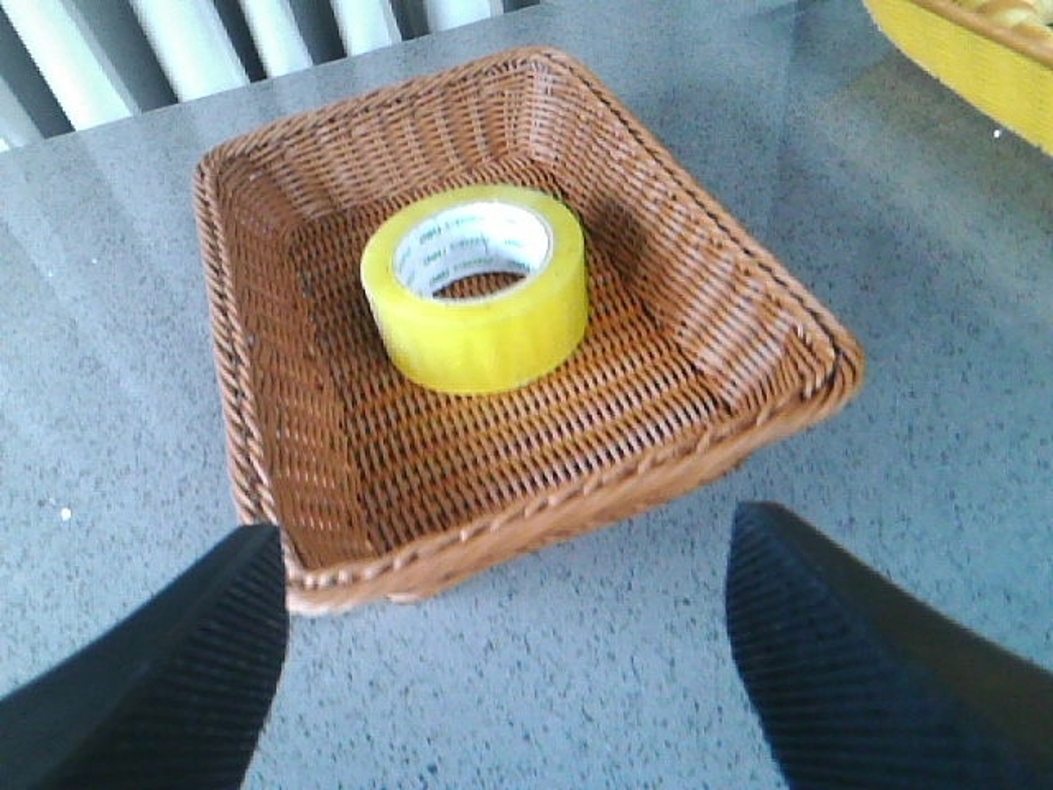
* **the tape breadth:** 4 inches
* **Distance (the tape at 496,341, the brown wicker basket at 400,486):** 3 inches
